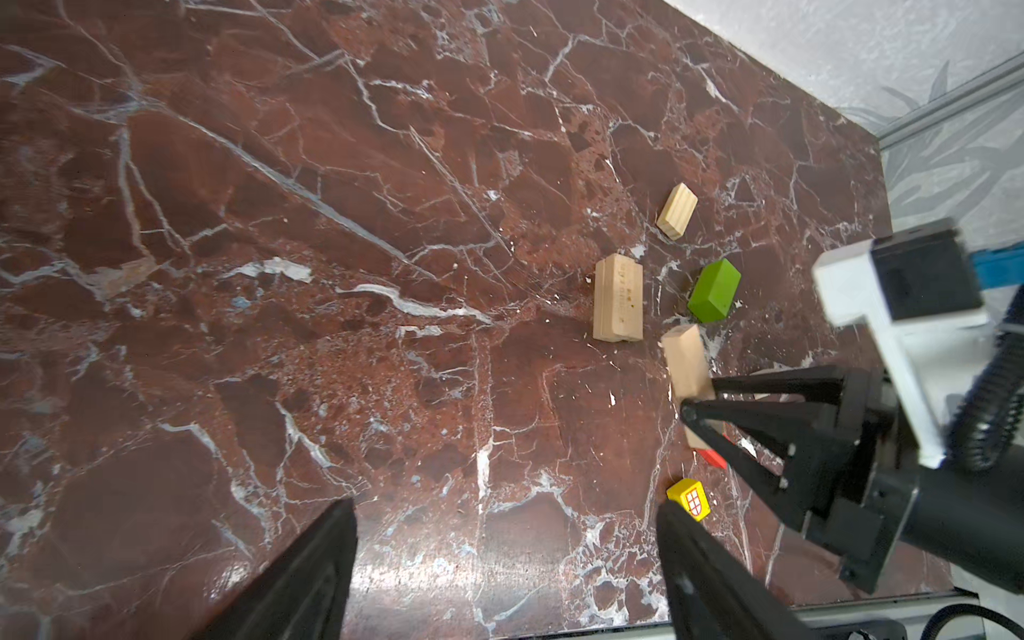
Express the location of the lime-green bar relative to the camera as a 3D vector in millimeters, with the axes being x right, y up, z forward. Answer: (227, 28, 394)
